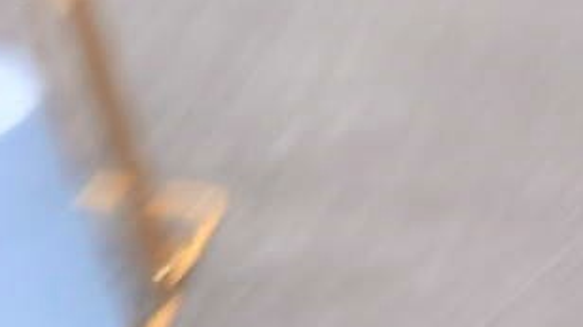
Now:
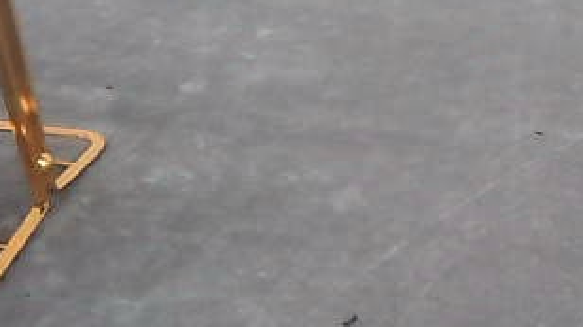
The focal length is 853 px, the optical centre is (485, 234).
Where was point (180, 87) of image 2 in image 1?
[271, 144]
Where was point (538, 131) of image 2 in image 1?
out of view
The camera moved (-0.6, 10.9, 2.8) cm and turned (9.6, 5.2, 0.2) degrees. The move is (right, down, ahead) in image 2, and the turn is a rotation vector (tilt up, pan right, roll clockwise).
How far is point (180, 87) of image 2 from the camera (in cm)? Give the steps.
In image 1: (271, 144)
Lens distortion: small
Without the rotation = (271, 144) rotated by (-9.6, -5.2, -0.2) degrees = (187, 288)
Parallax in y = 288 - 87 = 201 px
Pixels from centre = 288 - 234 = 54 px
Depth = (focal length * move down - pixels from centre * move ahead) / parallax = (853 * 10.9 - 54 * 2.8) / 201 = (9297.7 - 151.2) / 201 = 9146.5 / 201 = 45.5 cm
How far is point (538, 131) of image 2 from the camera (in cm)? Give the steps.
In image 1: out of view, so can't triangulate
Depth by eye: about 45.4 cm
